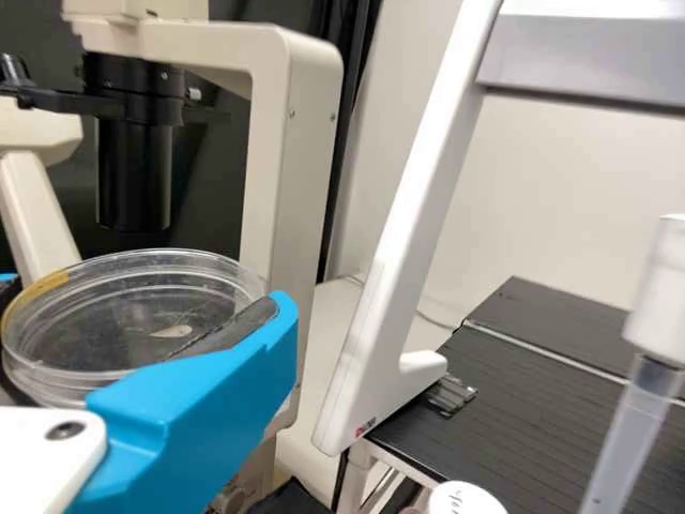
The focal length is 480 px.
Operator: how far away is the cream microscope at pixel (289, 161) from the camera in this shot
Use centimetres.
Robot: 23 centimetres
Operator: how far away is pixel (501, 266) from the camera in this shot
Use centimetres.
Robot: 92 centimetres
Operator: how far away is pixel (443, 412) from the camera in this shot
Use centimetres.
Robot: 35 centimetres
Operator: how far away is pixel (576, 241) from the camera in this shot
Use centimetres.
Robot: 84 centimetres
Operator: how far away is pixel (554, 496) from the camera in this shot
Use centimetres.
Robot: 29 centimetres
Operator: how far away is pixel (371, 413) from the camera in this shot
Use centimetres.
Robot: 31 centimetres
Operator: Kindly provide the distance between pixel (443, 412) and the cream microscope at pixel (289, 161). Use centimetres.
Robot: 23 centimetres
